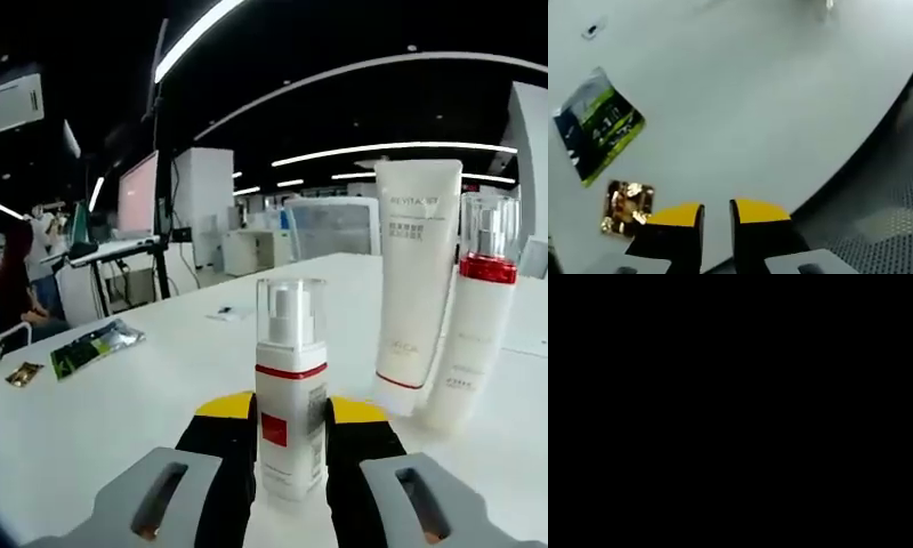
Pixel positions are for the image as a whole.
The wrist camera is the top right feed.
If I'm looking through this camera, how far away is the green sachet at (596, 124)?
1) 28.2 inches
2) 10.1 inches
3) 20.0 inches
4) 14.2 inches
2
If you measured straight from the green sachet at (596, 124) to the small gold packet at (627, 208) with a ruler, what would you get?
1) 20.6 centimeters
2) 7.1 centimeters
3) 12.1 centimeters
3
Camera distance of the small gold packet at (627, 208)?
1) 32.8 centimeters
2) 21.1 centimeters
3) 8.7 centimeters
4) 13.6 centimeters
2
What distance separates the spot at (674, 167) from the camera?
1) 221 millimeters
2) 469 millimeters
1
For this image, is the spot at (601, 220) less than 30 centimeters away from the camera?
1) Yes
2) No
1
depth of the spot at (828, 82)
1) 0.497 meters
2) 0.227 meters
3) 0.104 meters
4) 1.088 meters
2
